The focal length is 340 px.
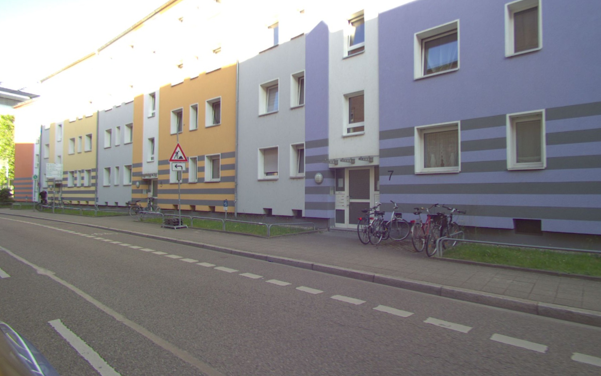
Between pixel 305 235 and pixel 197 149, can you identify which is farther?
pixel 197 149

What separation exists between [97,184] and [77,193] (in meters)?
3.75

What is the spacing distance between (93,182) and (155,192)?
344 inches

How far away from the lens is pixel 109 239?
11535 mm

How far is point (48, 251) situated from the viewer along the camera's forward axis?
8568mm

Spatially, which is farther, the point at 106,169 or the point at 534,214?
the point at 106,169

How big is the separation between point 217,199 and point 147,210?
17.7 feet

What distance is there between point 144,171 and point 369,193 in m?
15.8

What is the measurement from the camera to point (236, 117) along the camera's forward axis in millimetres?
15640

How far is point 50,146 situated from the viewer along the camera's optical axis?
3175 centimetres

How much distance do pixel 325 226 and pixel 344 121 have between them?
147 inches

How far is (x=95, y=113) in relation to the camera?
86.8ft

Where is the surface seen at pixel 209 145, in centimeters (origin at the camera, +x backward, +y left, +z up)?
(-1707, 461, 209)

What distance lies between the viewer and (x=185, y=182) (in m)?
18.5

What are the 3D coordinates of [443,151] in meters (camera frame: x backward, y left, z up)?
(-9.89, -4.16, 1.03)

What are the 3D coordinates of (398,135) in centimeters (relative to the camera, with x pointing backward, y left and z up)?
(-1035, -300, 155)

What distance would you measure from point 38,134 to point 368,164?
44.8 metres

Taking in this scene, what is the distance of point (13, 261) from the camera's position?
730cm

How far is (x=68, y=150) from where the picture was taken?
29281 millimetres

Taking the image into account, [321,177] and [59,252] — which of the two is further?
[321,177]

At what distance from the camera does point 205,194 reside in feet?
56.6

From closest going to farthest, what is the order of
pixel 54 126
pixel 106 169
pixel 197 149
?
1. pixel 197 149
2. pixel 106 169
3. pixel 54 126

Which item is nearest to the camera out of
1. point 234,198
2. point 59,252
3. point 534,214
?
point 534,214
